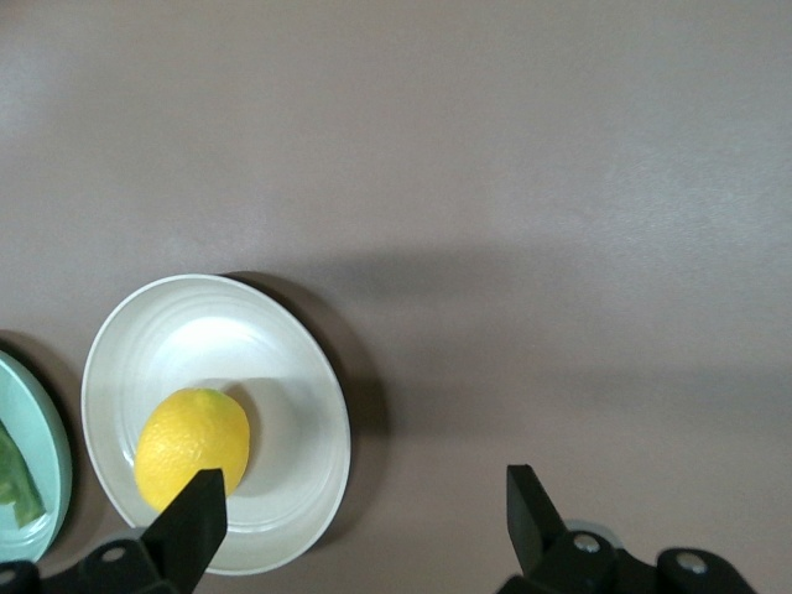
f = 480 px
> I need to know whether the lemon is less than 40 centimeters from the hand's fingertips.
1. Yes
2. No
1.
